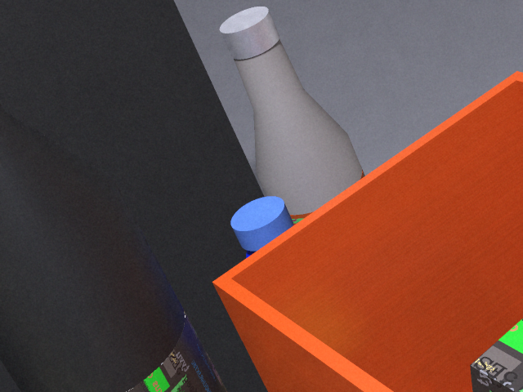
> Depth-wise, which is further back, pixel (x=17, y=241) or pixel (x=497, y=259)? Return JSON.
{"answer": "pixel (x=497, y=259)"}
> Which has the lower depth value, pixel (x=101, y=95) or pixel (x=203, y=6)? Return JSON.
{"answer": "pixel (x=101, y=95)"}
> What's the range from the camera to pixel (x=480, y=239)? In centimeters, please. Return JSON.
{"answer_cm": 62.5}
> Let me know the depth of pixel (x=104, y=233). In centimeters, please. Return JSON.
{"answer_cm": 51.5}
> What distance separates pixel (x=407, y=128) from the camera? In centimeters, please. Return JSON.
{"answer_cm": 275.1}
> Between pixel (x=407, y=128) and pixel (x=203, y=6), how far is it? In centimeters, please. Return JSON.
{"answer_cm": 148.6}
> How far does pixel (x=17, y=241) sit from pixel (x=104, y=233)? In centimeters, please. Return JSON.
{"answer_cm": 3.8}
> Calculate the distance from pixel (x=497, y=259) to pixel (x=480, y=239). In centimeters, please. Return JSON.
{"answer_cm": 1.8}
